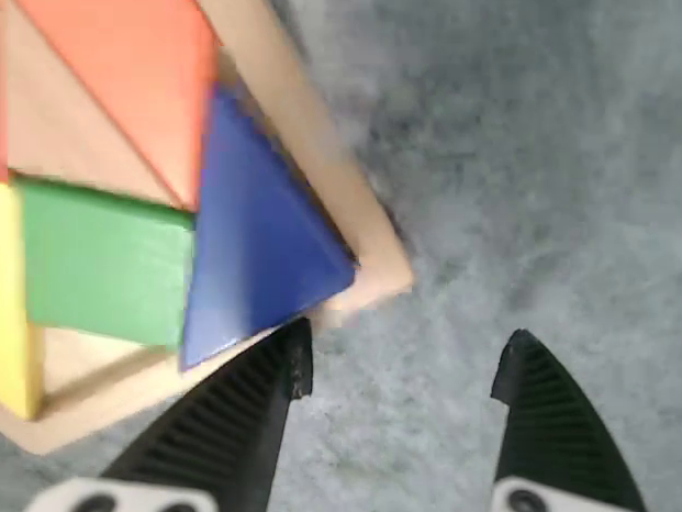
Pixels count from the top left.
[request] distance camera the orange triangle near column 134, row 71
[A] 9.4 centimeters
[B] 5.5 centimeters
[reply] A
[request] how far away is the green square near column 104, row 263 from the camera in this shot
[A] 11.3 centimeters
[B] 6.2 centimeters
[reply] A
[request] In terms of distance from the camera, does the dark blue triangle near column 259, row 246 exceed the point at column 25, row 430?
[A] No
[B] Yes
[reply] A
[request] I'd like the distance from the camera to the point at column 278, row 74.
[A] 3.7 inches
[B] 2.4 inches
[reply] A
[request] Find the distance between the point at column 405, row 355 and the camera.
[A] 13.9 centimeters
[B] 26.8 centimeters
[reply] A
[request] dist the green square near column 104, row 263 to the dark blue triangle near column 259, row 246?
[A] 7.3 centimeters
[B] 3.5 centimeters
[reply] B
